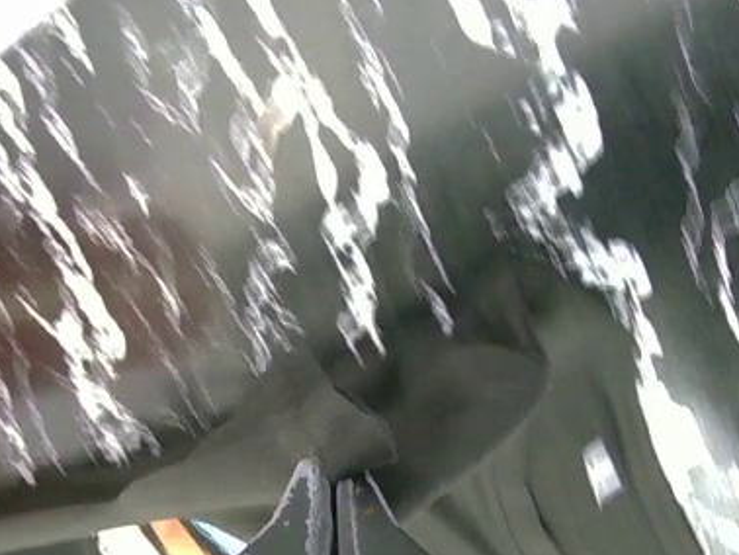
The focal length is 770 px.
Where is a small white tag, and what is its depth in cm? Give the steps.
Position in the image: (603, 477)
Opposite edges: (591, 441), (610, 499)
Span in the image = √((610 - 591)² + (499 - 441)²) = 61 px
Actual span ≈ 3.1 cm
Distance = focal length · actual span / span in the image = 770 · 3.1 / 61 = 39.1 cm
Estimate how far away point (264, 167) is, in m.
0.431
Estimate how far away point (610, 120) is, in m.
0.345
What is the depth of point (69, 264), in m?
0.515
